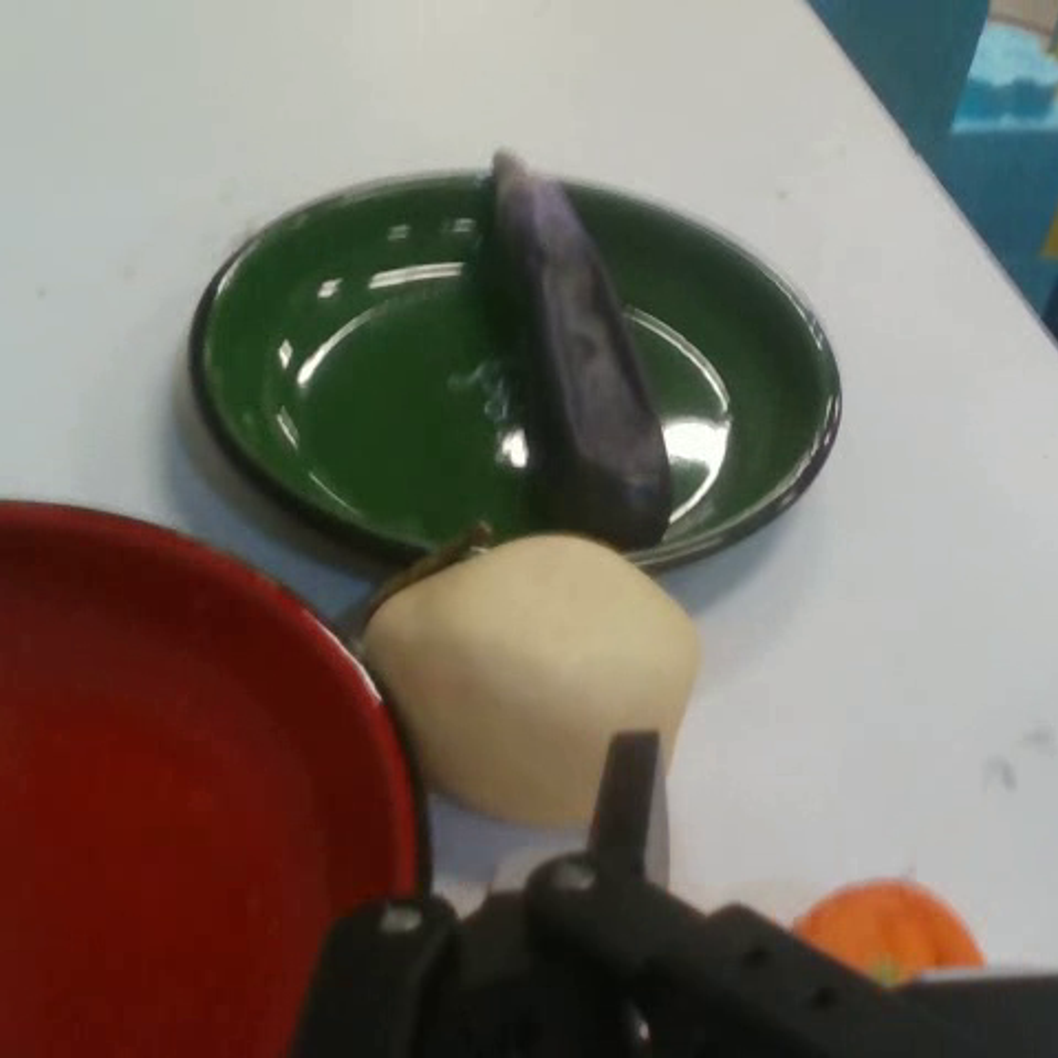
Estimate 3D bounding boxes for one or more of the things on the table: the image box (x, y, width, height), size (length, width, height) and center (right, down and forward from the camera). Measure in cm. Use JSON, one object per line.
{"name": "beige round vegetable", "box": [364, 536, 335, 288], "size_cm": [7.8, 6.3, 6.3], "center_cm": [0.3, 4.7, 36.0]}

